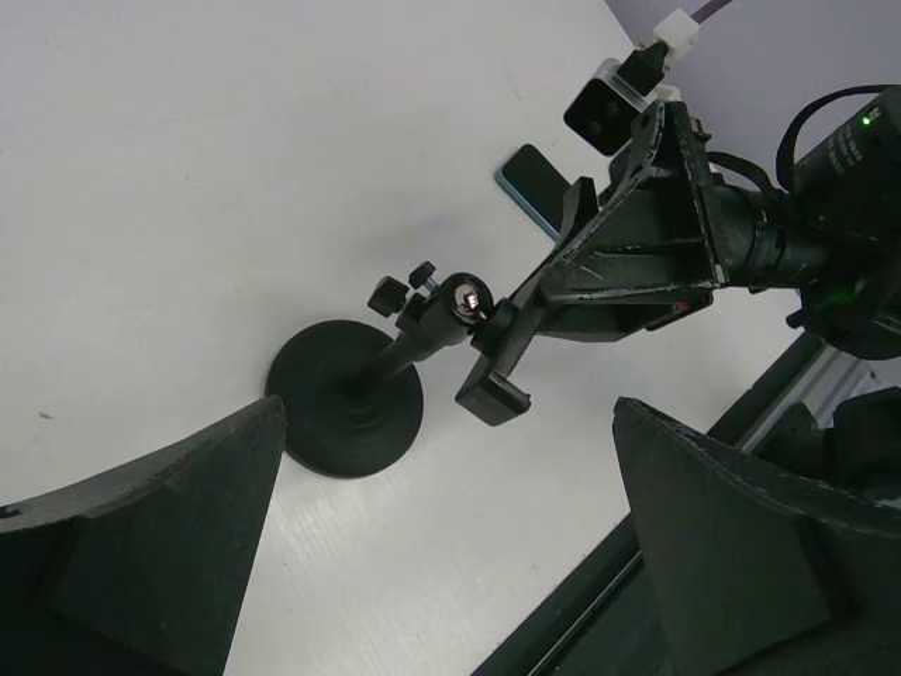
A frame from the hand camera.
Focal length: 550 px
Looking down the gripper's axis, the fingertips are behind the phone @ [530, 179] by three hundred ninety-five millimetres.
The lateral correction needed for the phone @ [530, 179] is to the right.
